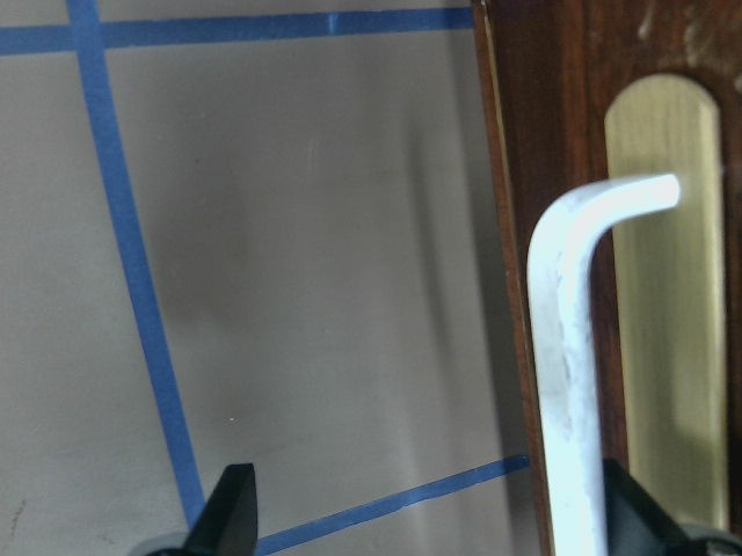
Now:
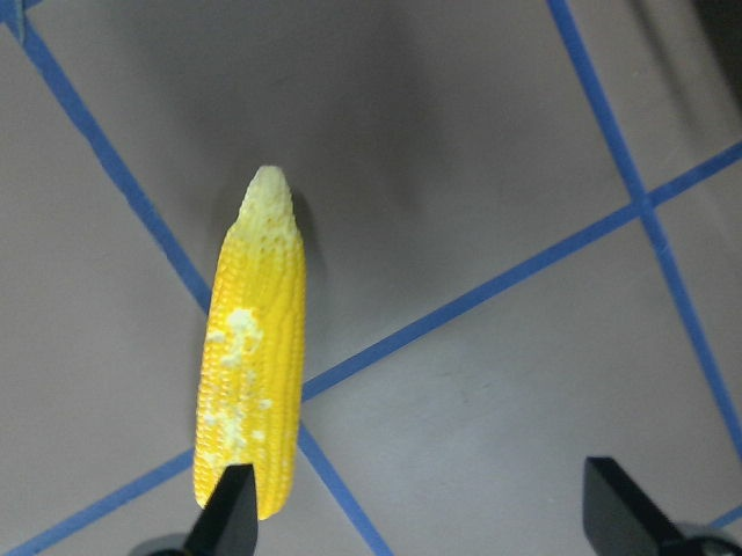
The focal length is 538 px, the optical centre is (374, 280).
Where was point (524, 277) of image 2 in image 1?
out of view
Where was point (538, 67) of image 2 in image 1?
[102, 389]
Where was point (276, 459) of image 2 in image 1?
out of view
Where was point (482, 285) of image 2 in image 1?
out of view
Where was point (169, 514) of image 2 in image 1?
out of view
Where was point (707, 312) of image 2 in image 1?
out of view
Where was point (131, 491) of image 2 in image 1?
out of view
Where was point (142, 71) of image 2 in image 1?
out of view
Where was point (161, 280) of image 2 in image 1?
out of view
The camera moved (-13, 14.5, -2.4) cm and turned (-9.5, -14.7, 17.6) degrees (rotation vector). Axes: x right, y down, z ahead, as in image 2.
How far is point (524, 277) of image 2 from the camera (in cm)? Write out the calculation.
In image 1: out of view, so can't triangulate
Depth: about 31.4 cm
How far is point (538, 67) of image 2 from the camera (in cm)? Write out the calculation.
In image 1: (102, 389)
Lens distortion: small
Without the rotation = (102, 389) rotated by (9.5, 14.7, -17.6) degrees = (288, 343)
Disparity in y = 343 - 67 = 276 px
Pixels from centre = 343 - 280 = 63 px
Depth = (focal length * move down - pixels from centre * move ahead) / disparity = (538 * 14.5 - 63 * (-2.4)) / 276 = (7801 - (-151.2)) / 276 = 7952.2 / 276 = 28.8 cm
